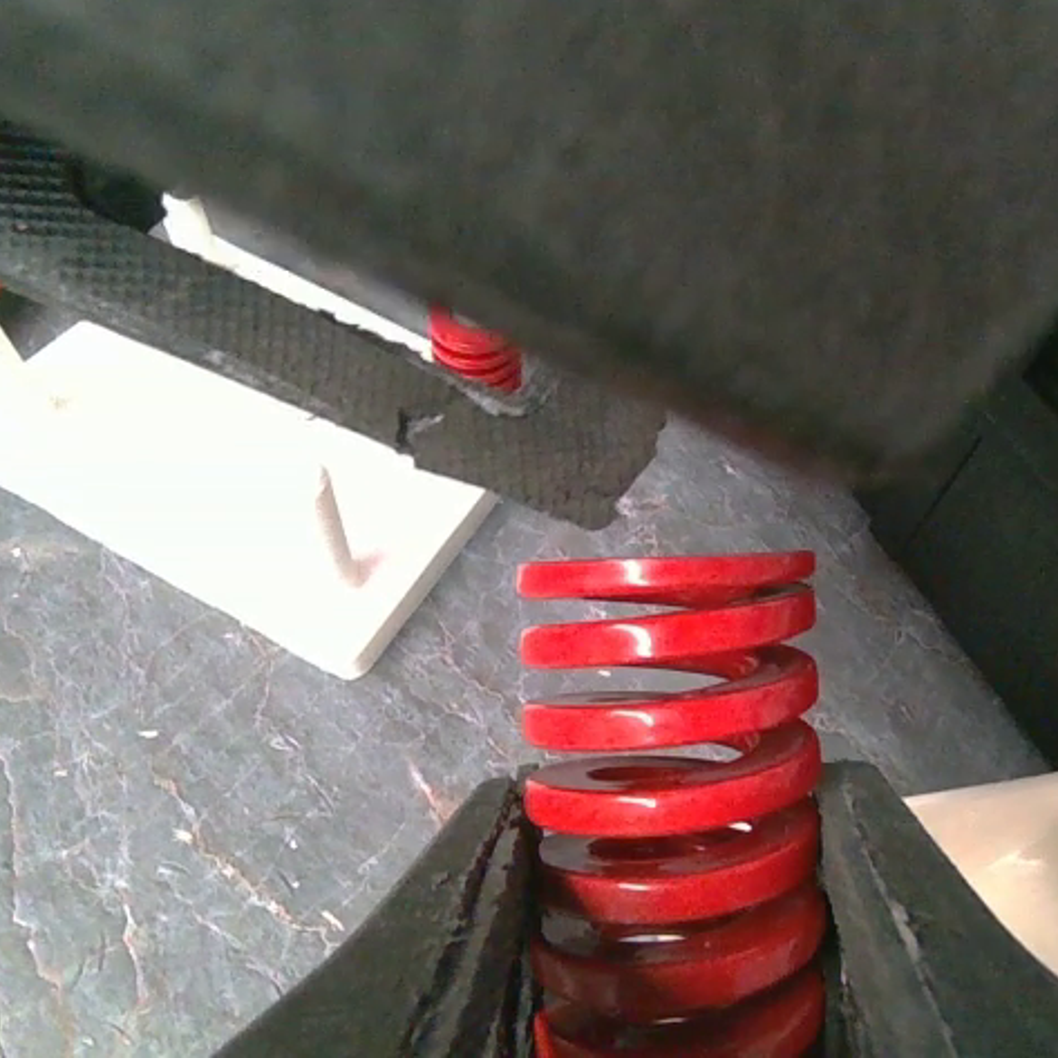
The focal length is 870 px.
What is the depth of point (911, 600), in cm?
31.2
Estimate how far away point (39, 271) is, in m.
0.078
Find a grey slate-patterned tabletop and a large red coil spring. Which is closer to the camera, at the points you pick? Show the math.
Grey slate-patterned tabletop: at (142, 768), depth ~ 24.5 cm
Large red coil spring: at (667, 656), depth ~ 8.3 cm
Compare the depths: 8.3 < 24.5
Answer: large red coil spring
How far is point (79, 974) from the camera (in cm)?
21.7
